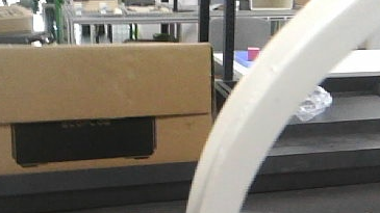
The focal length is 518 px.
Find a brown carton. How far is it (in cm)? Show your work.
Position in the image: (72, 109)
Endpoints: (71, 46), (78, 168)
Apparent size = √((78 - 71)² + (168 - 46)²) = 122 px
True size ≈ 21.8 cm
Distance = focal length × true size / apparent size = 518 × 21.8 / 122 = 92.6 cm
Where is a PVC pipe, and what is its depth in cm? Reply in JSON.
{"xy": [222, 188], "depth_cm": 8.6}
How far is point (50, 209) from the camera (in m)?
0.919
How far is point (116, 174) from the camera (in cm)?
92.1
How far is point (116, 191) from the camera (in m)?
0.936
